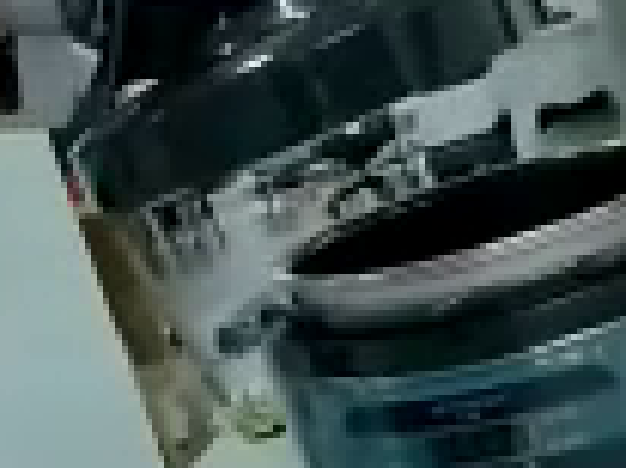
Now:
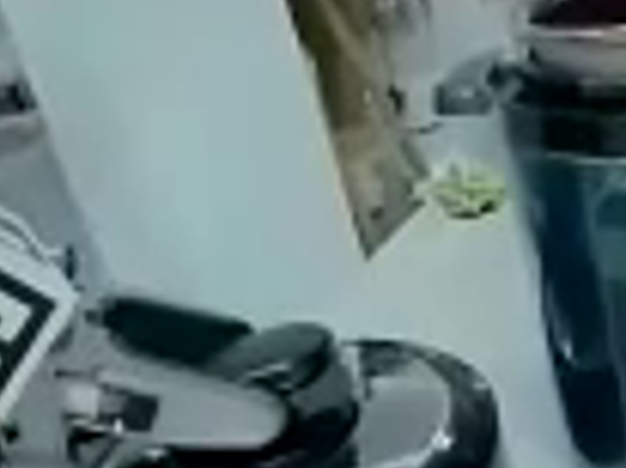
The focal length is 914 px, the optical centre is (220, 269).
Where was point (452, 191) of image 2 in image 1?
[247, 416]
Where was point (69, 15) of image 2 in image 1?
out of view
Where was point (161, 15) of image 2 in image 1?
out of view
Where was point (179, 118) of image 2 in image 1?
out of view
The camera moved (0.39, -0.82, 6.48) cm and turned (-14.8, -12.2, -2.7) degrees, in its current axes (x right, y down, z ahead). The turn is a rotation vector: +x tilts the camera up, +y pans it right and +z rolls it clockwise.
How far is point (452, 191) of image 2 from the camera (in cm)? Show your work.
Same point in image 1: (247, 416)
Lens distortion: small
With the camera's turn undone = (247, 416) rotated by (14.8, 12.2, 2.7) degrees = (444, 184)
Shift in x = 444 - 452 = -8 px, too small to triangulate
Estimated depth ≈ 76.3 cm
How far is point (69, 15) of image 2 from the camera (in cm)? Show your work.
Same point in image 1: out of view, so can't triangulate
Estimated depth ≈ 98.5 cm
